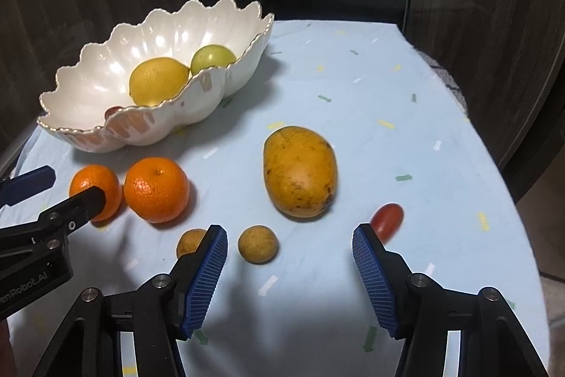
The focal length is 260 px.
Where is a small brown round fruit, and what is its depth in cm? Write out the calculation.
Position in the image: (258, 244)
Edges: (244, 231), (272, 258)
Size in pixels = √((272 − 244)² + (258 − 231)²) = 39 px
Actual size ≈ 2.2 cm
Depth = focal length × actual size ÷ size in pixels = 260 × 2.2 ÷ 39 = 14.7 cm
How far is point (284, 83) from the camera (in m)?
0.273
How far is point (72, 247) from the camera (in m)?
0.149
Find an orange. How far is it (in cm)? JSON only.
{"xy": [156, 185], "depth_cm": 14.9}
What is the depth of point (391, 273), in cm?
8.1
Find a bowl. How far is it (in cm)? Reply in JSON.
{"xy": [90, 86], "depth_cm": 26.4}
